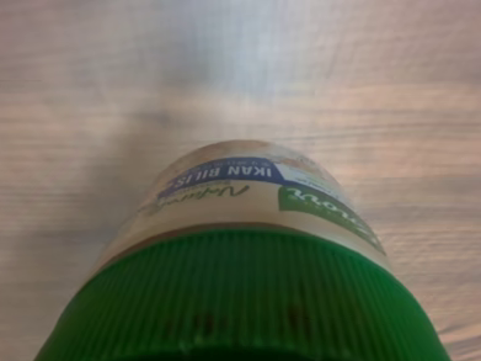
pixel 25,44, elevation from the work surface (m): 0.000
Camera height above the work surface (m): 0.242
